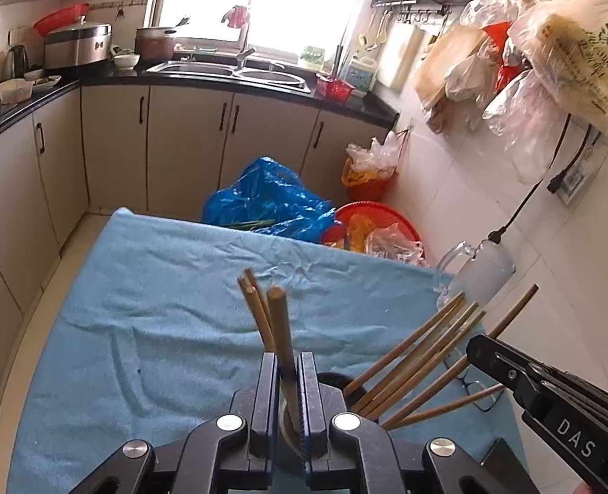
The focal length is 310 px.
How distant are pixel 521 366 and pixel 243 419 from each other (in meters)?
0.140

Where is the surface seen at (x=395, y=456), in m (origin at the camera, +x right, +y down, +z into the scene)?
(0.023, 0.050, 0.059)

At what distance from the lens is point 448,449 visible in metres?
0.059

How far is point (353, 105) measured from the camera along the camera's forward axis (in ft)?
4.277

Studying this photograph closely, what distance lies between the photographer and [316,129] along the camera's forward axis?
1285 millimetres

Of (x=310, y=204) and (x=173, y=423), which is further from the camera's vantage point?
(x=310, y=204)

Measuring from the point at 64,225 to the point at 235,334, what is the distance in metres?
1.313

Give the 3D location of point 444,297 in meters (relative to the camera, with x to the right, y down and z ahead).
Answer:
(0.256, 0.086, 0.510)

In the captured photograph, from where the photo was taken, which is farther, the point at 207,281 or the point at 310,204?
the point at 310,204

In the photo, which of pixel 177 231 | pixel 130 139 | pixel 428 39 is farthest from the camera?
pixel 130 139

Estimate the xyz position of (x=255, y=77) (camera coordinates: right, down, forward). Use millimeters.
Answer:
(-217, -820, 1302)

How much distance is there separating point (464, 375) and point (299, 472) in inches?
12.02

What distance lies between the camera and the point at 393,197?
122.4 cm

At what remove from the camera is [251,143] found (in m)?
1.300

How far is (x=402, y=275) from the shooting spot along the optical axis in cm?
56.0

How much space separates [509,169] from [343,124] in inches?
31.45

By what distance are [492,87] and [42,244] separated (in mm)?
1693

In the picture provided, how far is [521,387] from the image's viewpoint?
106 millimetres

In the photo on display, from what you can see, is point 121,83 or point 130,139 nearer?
point 121,83

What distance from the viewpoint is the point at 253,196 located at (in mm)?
849

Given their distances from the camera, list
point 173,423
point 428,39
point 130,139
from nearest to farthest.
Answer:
point 173,423, point 428,39, point 130,139

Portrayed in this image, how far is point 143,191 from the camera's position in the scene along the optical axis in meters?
1.388

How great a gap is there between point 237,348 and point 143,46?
5.223ft
